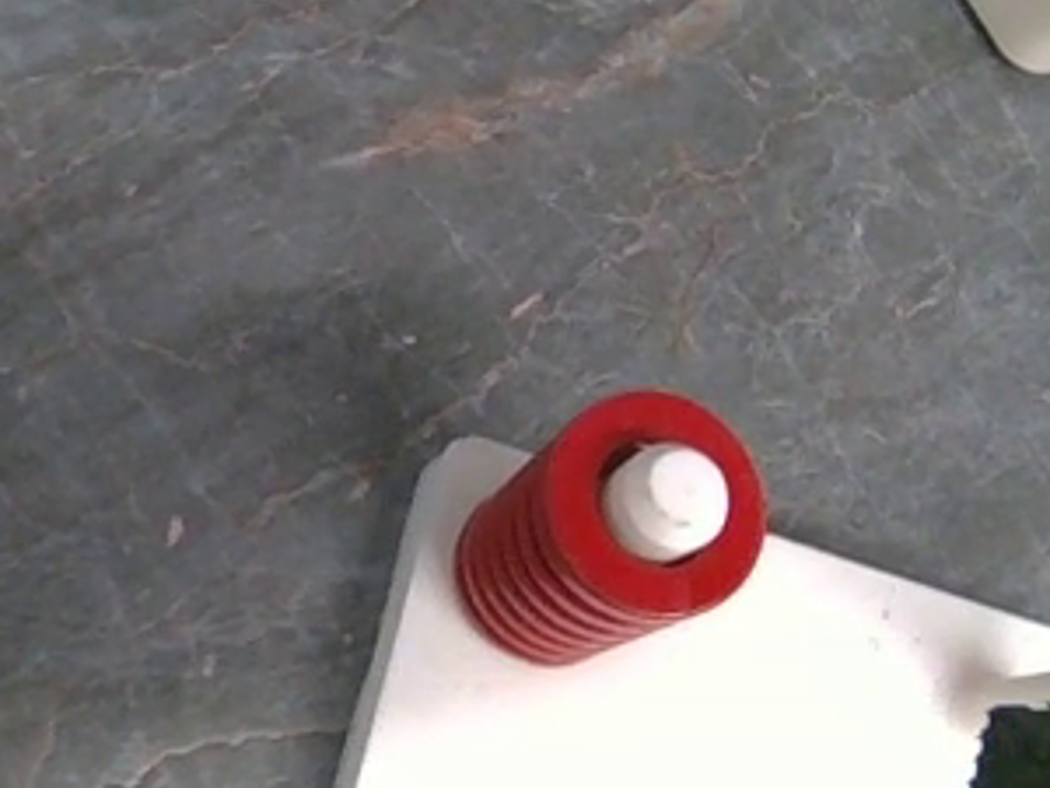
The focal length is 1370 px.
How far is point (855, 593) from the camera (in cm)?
23.4
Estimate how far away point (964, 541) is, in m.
0.256
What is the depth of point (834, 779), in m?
0.223
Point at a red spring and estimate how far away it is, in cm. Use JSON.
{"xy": [558, 593], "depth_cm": 18.3}
